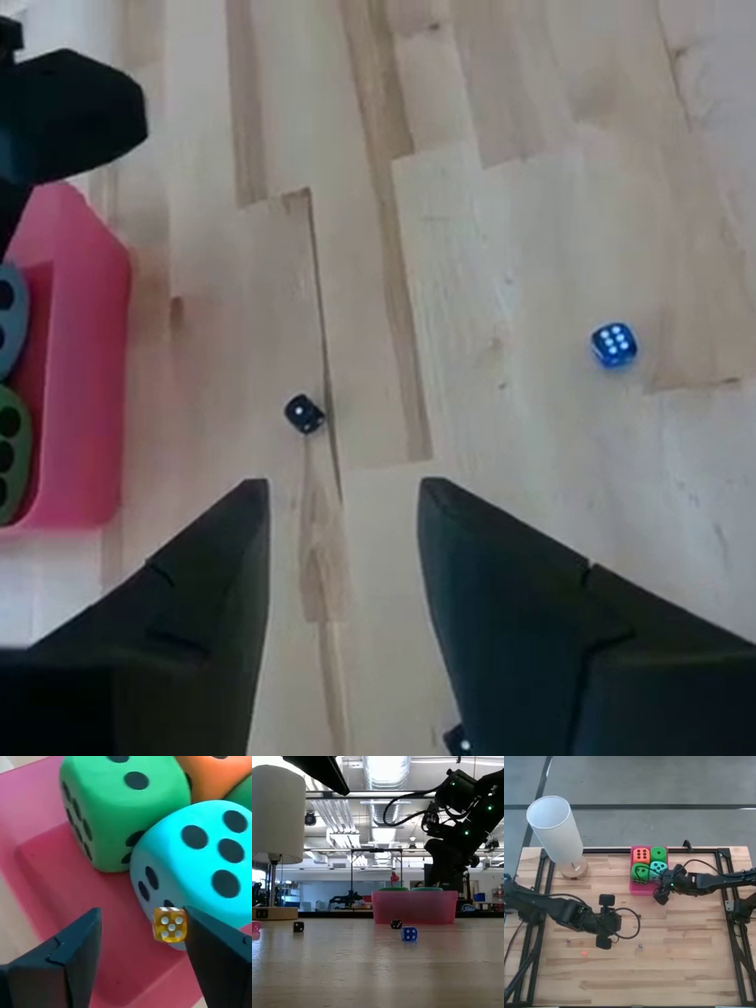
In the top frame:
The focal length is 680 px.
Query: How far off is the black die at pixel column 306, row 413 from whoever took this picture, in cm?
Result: The camera sees the black die at pixel column 306, row 413 at a depth of 31.2 centimetres.
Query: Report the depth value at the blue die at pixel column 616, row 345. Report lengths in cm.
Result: The range from the camera to the blue die at pixel column 616, row 345 is 28.5 centimetres.
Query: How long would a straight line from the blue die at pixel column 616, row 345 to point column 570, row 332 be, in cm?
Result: Going straight from the blue die at pixel column 616, row 345 to point column 570, row 332 covers 2.4 centimetres.
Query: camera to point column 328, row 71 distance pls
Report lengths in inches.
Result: Point column 328, row 71 is at a depth of 15.0 inches.
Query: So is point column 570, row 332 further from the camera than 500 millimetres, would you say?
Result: No.
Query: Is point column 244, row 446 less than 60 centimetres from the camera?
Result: Yes.
